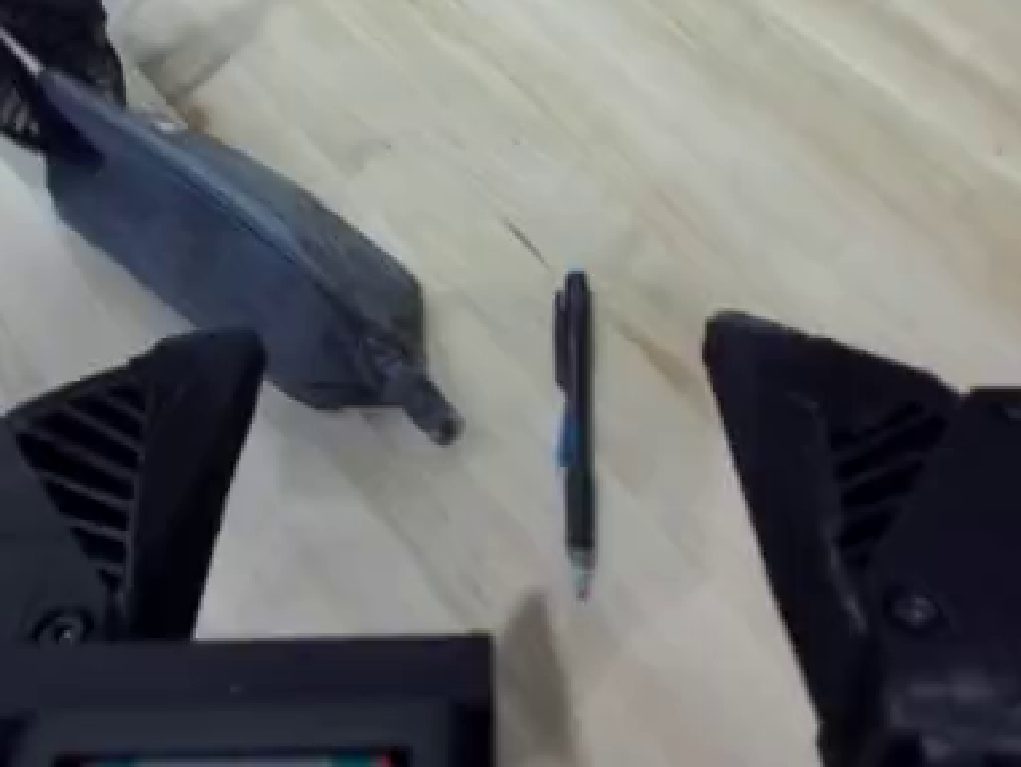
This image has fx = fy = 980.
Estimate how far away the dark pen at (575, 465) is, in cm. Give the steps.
Actual size: about 14.4 cm
Edge pixels: (571, 272), (578, 593)
Size in the image = sqrt((578 - 571)^2 + (593 - 272)^2) = 321 px
Distance = focal length * actual size / size in the image = 980 * 14.4 / 321 = 44.0 cm
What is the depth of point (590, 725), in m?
0.387
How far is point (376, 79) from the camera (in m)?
0.545
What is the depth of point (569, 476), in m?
0.425
